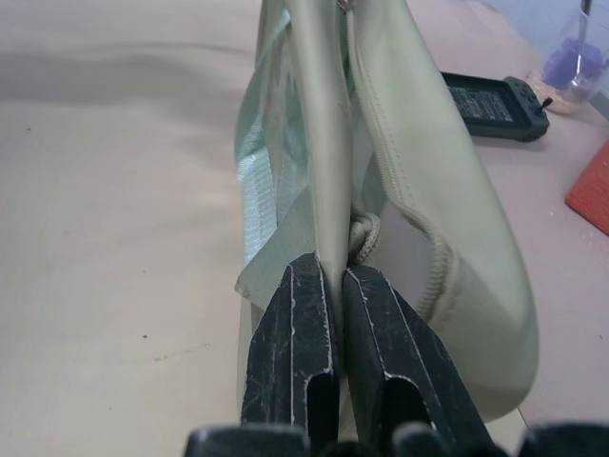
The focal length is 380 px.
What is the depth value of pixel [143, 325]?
Approx. 22.3 centimetres.

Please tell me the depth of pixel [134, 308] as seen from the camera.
Approx. 22.7 centimetres.

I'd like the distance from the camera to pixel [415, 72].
Approx. 13.9 centimetres.

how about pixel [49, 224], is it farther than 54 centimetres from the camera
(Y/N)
N.

